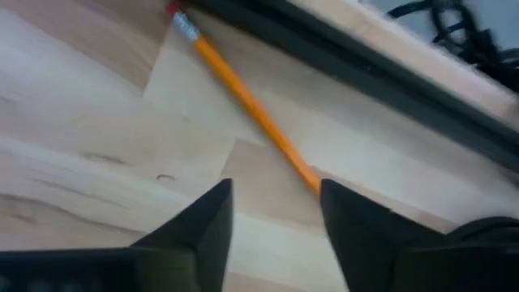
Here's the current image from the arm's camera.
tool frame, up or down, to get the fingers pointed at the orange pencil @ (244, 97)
Up

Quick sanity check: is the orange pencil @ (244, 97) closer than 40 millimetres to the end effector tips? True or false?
False

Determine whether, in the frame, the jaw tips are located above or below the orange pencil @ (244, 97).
Below

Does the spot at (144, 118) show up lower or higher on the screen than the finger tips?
Higher

